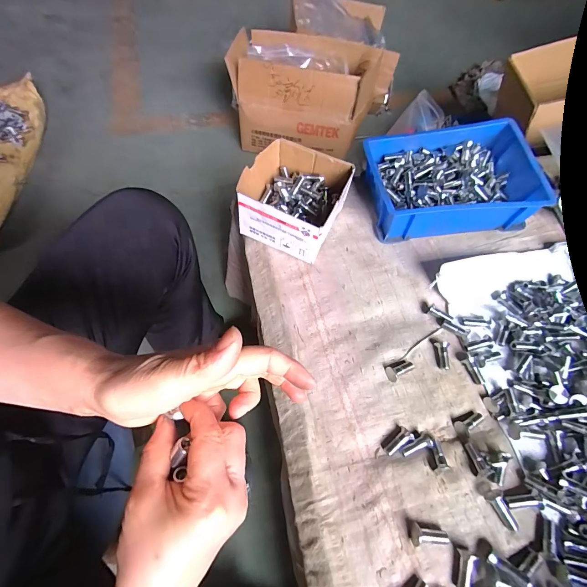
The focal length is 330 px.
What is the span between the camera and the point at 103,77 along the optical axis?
1257 mm

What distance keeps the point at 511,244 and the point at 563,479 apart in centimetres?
35.3

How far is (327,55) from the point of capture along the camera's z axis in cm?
103.4

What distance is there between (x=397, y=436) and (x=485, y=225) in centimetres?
37.3

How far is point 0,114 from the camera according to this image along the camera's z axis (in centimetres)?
112.4

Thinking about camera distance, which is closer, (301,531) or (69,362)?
(69,362)

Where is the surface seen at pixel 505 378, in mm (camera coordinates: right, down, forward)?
(276, 111, 424)

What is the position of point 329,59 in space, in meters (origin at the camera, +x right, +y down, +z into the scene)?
(0.117, -0.753, 1.045)

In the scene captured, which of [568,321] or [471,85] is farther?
[471,85]

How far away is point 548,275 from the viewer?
0.520m

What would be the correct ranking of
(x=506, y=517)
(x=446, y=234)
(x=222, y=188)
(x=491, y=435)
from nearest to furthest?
(x=506, y=517) → (x=491, y=435) → (x=446, y=234) → (x=222, y=188)

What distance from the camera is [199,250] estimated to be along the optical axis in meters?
0.920

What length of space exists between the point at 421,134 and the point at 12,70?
1.716 metres

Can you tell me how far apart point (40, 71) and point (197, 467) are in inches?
68.28

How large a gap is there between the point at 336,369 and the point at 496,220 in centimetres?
35.5

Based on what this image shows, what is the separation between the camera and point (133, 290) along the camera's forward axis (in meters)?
0.371

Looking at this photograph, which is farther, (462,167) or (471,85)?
(471,85)

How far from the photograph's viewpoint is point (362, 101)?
0.939 metres

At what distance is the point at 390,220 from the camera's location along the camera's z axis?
0.487 metres

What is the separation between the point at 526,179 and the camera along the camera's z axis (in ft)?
1.750

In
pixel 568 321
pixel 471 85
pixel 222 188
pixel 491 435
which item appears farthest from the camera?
pixel 471 85

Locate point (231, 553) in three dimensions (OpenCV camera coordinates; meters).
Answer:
(-0.108, 0.455, 0.569)

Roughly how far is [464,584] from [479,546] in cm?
3.9
